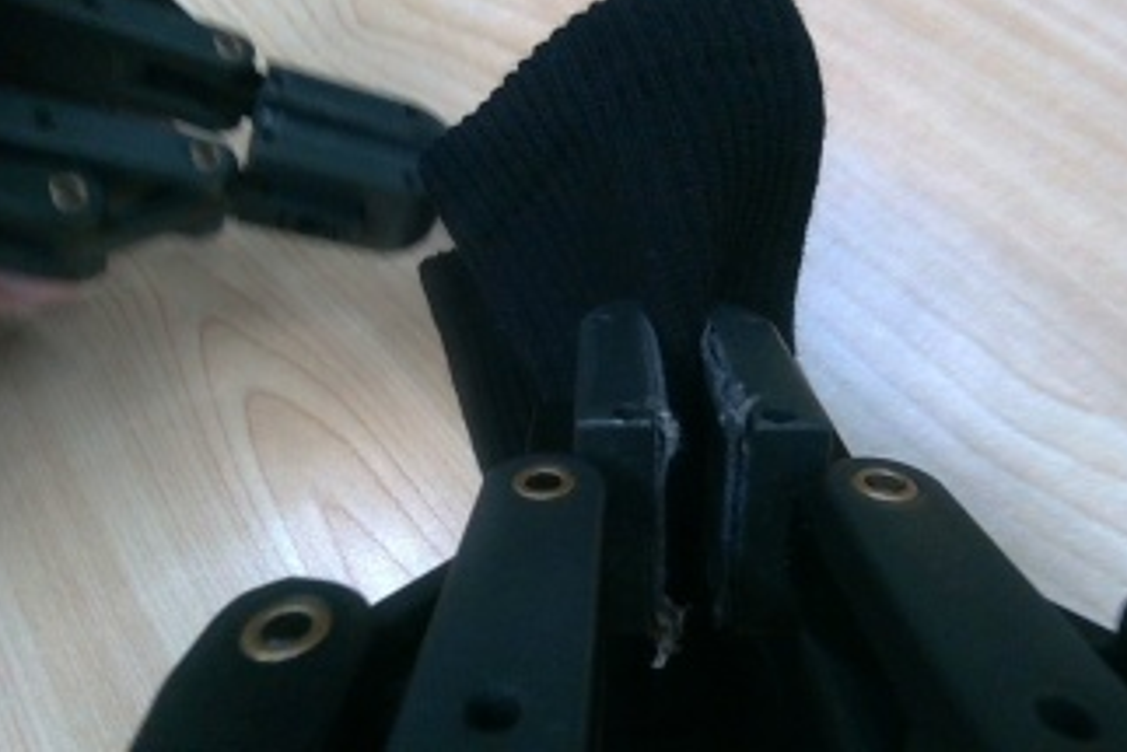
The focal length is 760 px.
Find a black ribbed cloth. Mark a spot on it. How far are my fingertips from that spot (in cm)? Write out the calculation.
Where the fingertips would meet: pixel (654, 376), depth ≈ 11.2 cm
Black ribbed cloth: pixel (624, 176), depth ≈ 9.9 cm
Forward = object depth - fingertip depth = 9.9 - 11.2 = -1.3 cm
Right of the fingertips ≈ -0.5 cm
Down from the fingertips ≈ -2.7 cm
Straight-line distance = √(forward² + right² + down²) = √((-1.3)² + (-0.5)² + (-2.7)²) = 3.0 cm
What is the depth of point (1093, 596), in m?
0.137
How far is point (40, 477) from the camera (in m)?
0.193
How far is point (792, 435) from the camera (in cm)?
7.2
